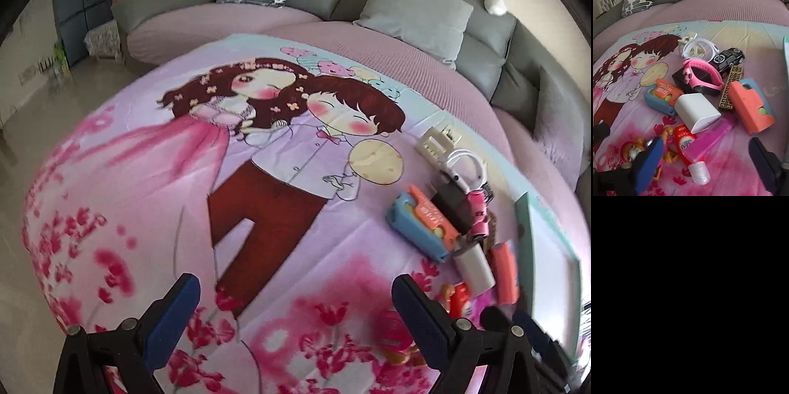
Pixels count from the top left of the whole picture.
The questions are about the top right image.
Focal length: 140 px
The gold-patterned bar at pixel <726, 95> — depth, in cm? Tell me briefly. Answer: The distance from the camera to the gold-patterned bar at pixel <726, 95> is 18.3 centimeters.
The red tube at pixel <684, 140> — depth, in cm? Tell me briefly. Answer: The distance from the camera to the red tube at pixel <684, 140> is 15.0 centimeters.
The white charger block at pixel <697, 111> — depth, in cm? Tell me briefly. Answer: The distance from the camera to the white charger block at pixel <697, 111> is 15.0 centimeters.
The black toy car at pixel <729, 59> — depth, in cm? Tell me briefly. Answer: The distance from the camera to the black toy car at pixel <729, 59> is 20.8 centimeters.
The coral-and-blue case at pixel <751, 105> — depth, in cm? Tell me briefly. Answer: The distance from the camera to the coral-and-blue case at pixel <751, 105> is 15.1 centimeters.
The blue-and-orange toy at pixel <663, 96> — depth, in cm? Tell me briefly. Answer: The distance from the camera to the blue-and-orange toy at pixel <663, 96> is 19.4 centimeters.
